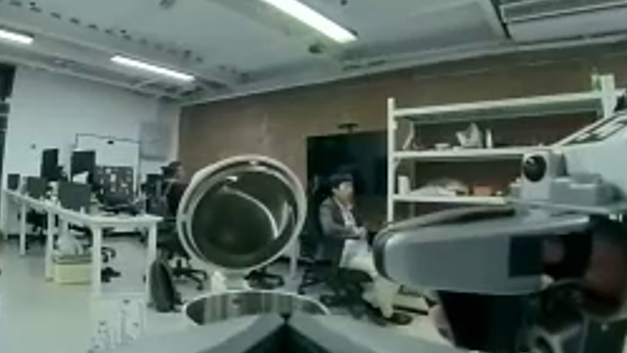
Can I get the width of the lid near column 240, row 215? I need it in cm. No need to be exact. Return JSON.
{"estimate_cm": 13}

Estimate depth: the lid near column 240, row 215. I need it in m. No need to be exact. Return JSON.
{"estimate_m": 0.38}

